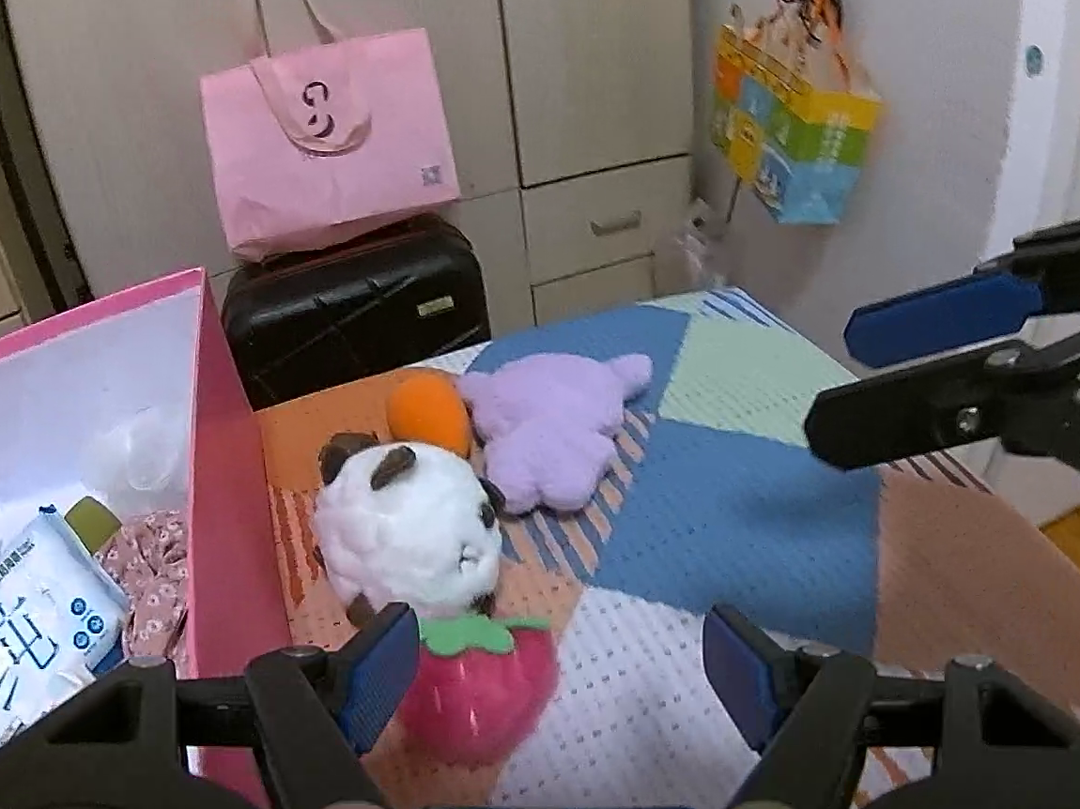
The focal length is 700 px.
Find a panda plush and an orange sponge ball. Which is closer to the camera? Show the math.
Panda plush: pixel (407, 524), depth ≈ 24.6 cm
Orange sponge ball: pixel (428, 410), depth ≈ 34.7 cm
Compare the depths: 24.6 < 34.7
Answer: panda plush
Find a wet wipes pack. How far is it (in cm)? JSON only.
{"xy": [37, 621], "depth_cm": 23.8}
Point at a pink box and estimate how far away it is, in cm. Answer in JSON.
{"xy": [6, 419], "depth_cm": 31.1}
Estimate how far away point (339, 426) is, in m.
0.392
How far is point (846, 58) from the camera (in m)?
0.749
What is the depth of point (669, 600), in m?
0.286
